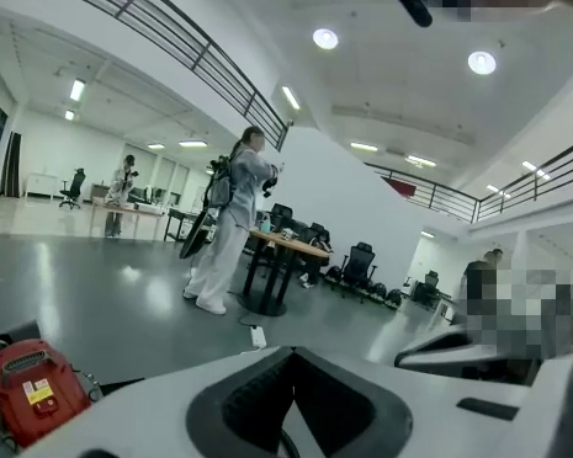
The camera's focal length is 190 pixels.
table position in the image:
(285, 244)
